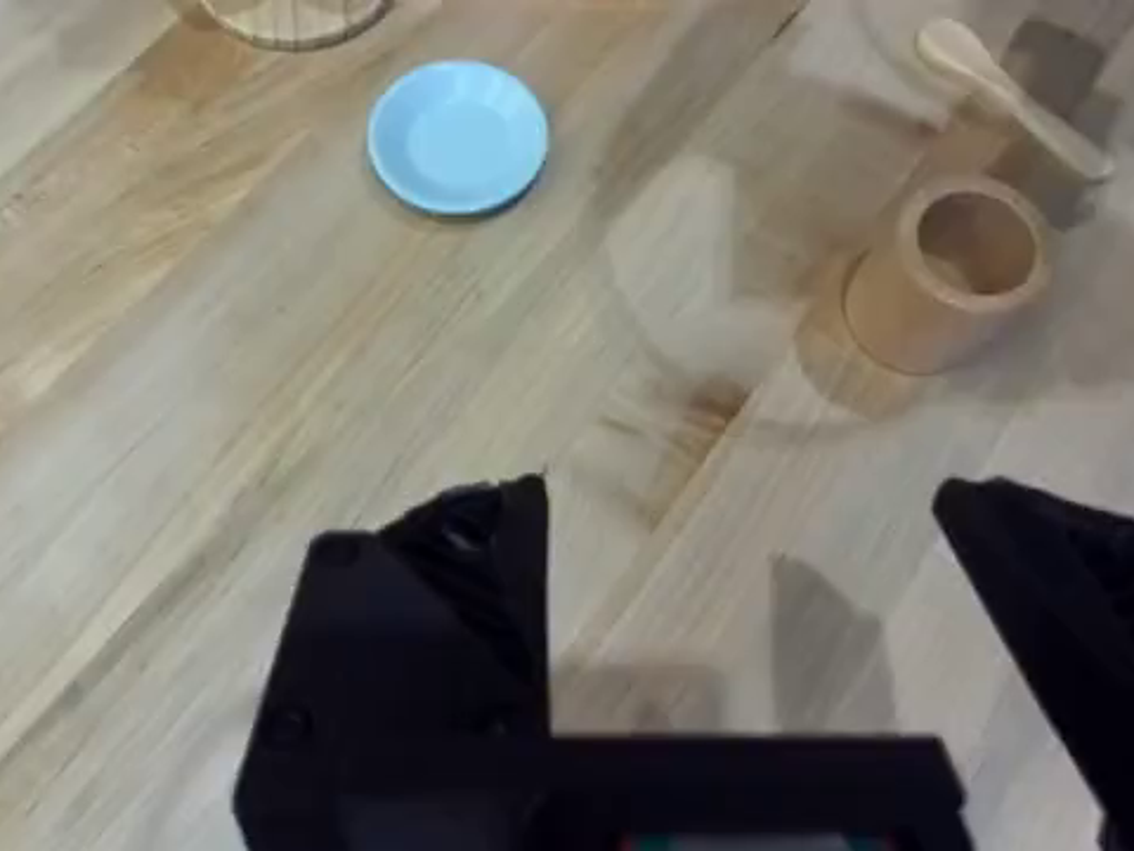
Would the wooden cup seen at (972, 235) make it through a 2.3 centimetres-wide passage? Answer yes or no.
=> no
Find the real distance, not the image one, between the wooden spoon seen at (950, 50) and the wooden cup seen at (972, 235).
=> 12.4 centimetres
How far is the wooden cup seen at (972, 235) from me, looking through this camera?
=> 34.3 centimetres
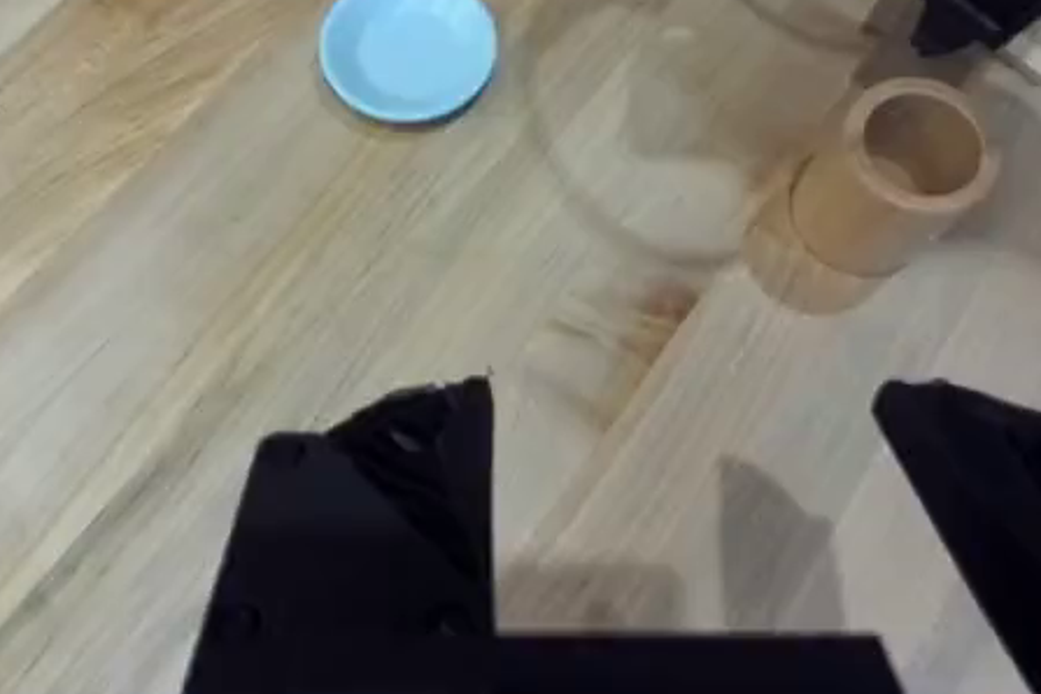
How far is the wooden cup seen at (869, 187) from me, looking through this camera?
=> 30.9 centimetres
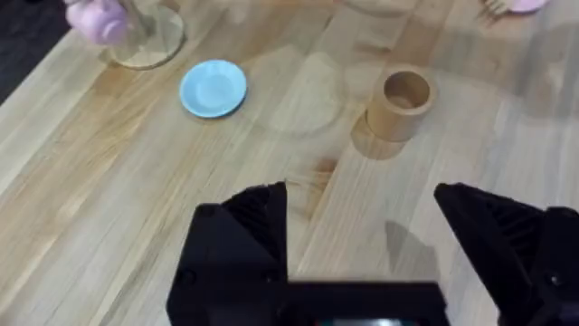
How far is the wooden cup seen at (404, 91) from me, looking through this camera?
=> 35.4 centimetres
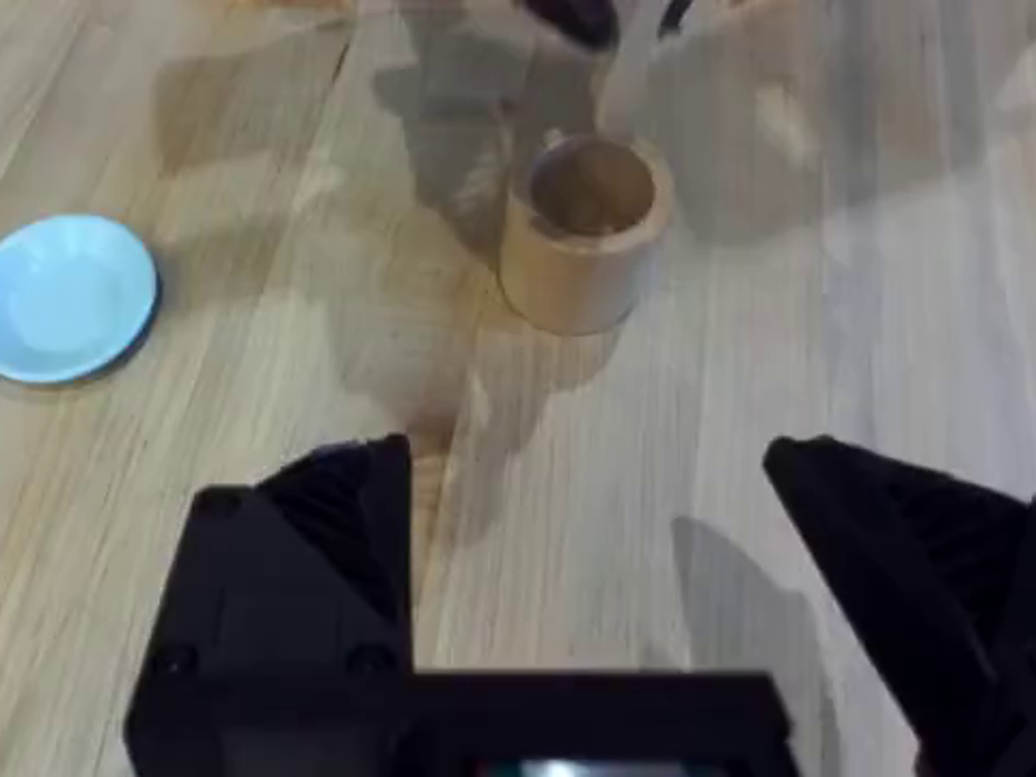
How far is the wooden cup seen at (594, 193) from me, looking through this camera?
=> 31.2 centimetres
